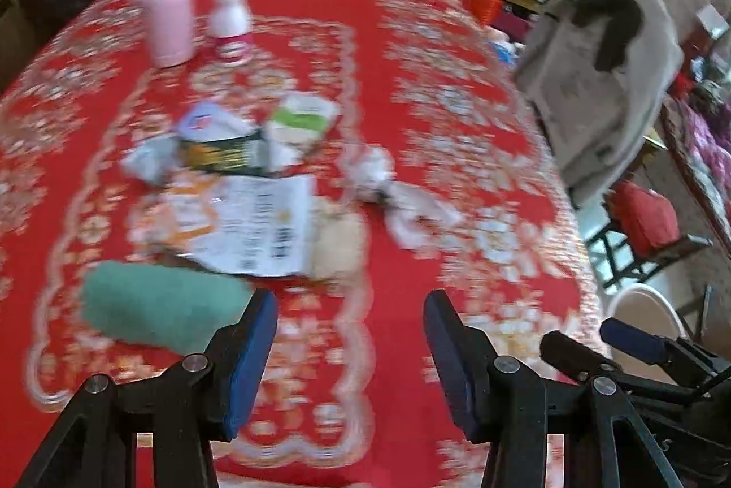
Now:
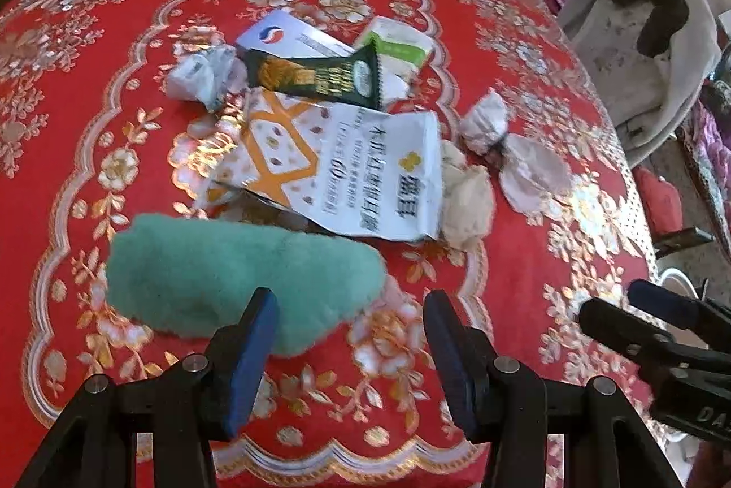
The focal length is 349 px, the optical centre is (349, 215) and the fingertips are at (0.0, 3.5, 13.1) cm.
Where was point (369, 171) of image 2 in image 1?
[251, 225]
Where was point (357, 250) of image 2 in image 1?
[227, 285]
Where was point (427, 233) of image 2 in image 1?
[296, 271]
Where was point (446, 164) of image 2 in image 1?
[316, 215]
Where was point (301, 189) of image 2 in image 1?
[201, 242]
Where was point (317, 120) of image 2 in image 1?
[220, 190]
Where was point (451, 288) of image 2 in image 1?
[328, 315]
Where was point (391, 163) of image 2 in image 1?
[269, 219]
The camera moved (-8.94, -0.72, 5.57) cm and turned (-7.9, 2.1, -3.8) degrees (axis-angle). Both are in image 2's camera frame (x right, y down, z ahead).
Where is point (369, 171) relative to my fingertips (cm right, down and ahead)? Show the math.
Match in image 1: (251, 225)
Lens distortion: small
With the camera's turn undone = (251, 225) rotated by (7.9, -2.1, 3.8) degrees = (237, 170)
Disparity in x = 237 − 369 = -132 px
Pixels from centre = 237 − 349 = -112 px
Depth = (focal length × move right − pixels from centre × move ahead) ÷ disparity = (349 × (-8.94) − (-112) × 5.57) ÷ (-132) = (-3120.06 − (-623.84)) ÷ (-132) = -2496.22 ÷ (-132) = 18.9 cm
Right of the camera = (x − centre x) × depth ÷ focal length = (369 − 349) × 18.9 ÷ 349 = 1.1 cm
Down from the camera = (y − centre y) × depth ÷ focal length = (171 − 215) × 18.9 ÷ 349 = -2.4 cm
From the fingertips = (right, down, depth) − fingertips = (1.1, -2.4, 18.9) − (0.0, 3.5, 13.1) = (1.1, -5.9, 5.8) cm
Is that point where the fingertips would close? no
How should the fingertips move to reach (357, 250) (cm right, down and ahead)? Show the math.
Match in image 1: (227, 285)
Lens distortion: small
With the camera's turn undone = (227, 285) rotated by (7.9, -2.1, 3.8) degrees = (212, 228)
Disparity in x = 212 − 357 = -145 px
Pixels from centre = 212 − 349 = -137 px
Depth = (focal length × move right − pixels from centre × move ahead) ÷ disparity = (349 × (-8.94) − (-137) × 5.57) ÷ (-145) = (-3120.06 − (-763.09)) ÷ (-145) = -2356.97 ÷ (-145) = 16.3 cm
Right of the camera = (x − centre x) × depth ÷ focal length = (357 − 349) × 16.3 ÷ 349 = 0.4 cm
Down from the camera = (y − centre y) × depth ÷ focal length = (250 − 215) × 16.3 ÷ 349 = 1.6 cm
From the fingertips = (right, down, depth) − fingertips = (0.4, 1.6, 16.3) − (0.0, 3.5, 13.1) = (0.4, -1.9, 3.2) cm
Is that point where the fingertips would close? no
